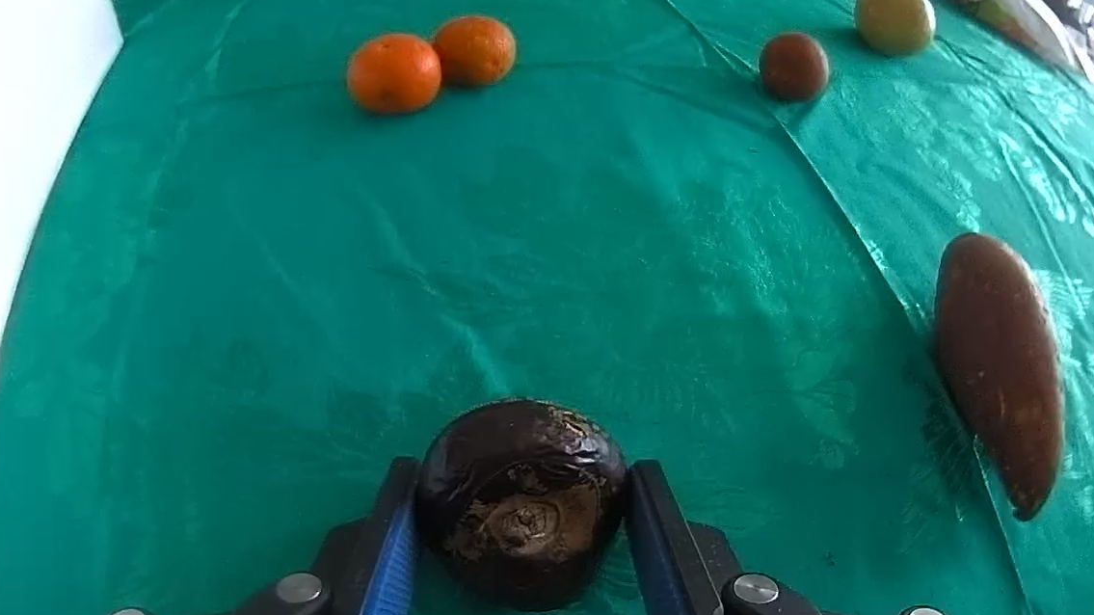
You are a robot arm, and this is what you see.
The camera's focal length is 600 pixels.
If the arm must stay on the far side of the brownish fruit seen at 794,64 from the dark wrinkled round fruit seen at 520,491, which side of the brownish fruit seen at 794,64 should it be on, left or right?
right
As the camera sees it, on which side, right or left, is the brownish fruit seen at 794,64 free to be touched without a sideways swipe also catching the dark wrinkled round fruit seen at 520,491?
right
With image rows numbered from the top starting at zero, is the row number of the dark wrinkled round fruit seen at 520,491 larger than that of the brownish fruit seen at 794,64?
yes
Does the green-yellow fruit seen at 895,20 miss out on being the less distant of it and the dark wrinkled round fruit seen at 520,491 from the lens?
yes
